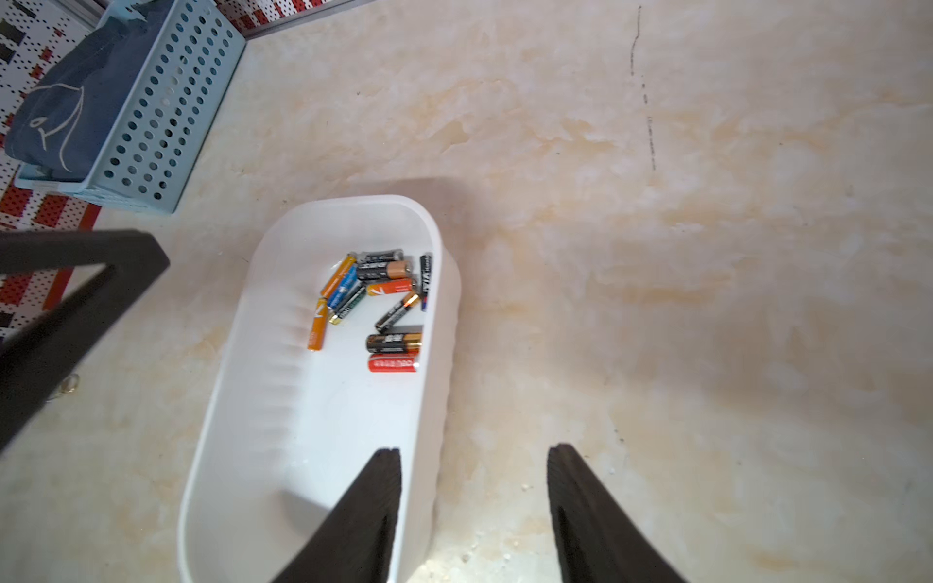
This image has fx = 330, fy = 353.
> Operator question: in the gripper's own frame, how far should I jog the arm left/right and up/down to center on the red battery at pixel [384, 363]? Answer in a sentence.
To center the red battery at pixel [384, 363] on the tool axis, the gripper moves 6.7 cm to the left and 7.3 cm down.
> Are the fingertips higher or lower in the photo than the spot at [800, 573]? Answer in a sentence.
The fingertips are higher in the photo.
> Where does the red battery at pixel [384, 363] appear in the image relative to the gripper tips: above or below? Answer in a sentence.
The red battery at pixel [384, 363] appears above the gripper tips in the image.
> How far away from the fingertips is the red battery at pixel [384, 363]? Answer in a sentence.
Measured at the fingertips, my distance to the red battery at pixel [384, 363] is 17.0 cm.
